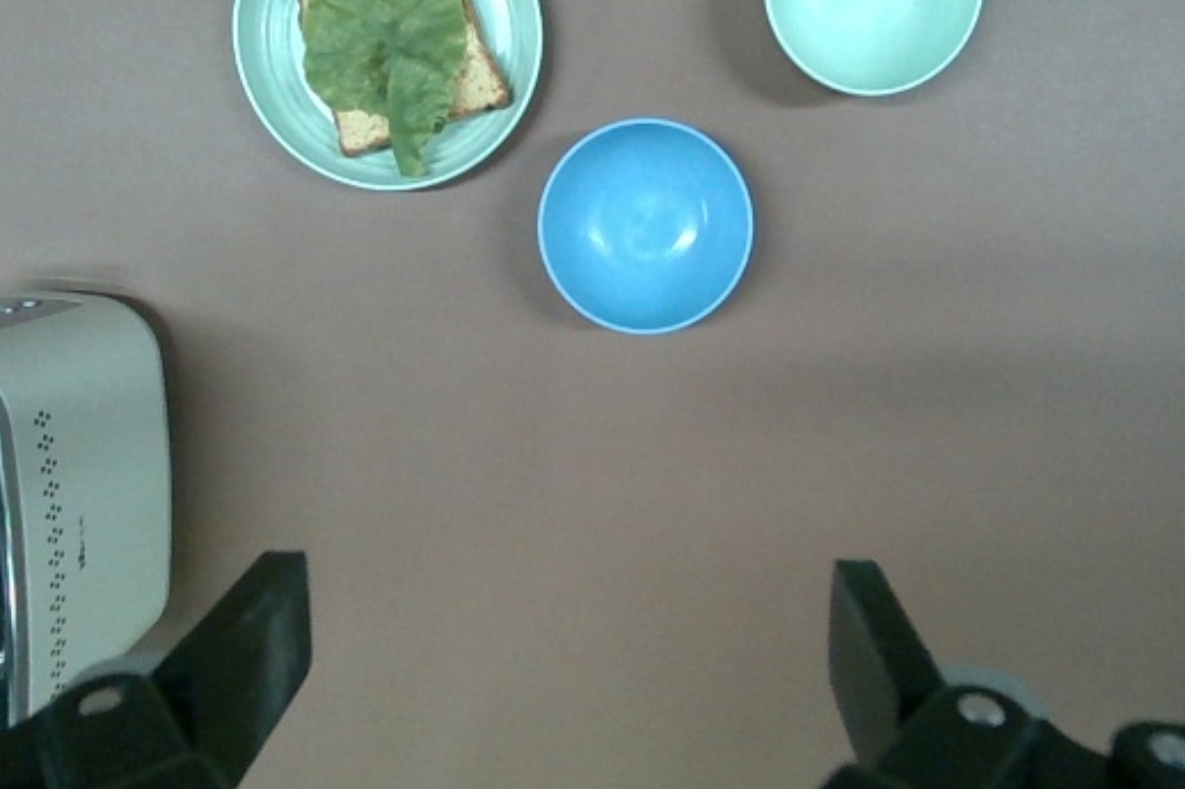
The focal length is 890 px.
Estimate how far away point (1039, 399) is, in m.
0.628
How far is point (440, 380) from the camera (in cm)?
62.4
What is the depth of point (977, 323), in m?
0.621
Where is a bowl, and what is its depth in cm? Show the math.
Position in the image: (648, 204)
Edge pixels: (538, 226), (751, 226)
Apparent size = 751 - 538 = 213 px
Real size: about 13.5 cm
Depth = focal length * real size / apparent size = 890 * 13.5 / 213 = 56.4 cm
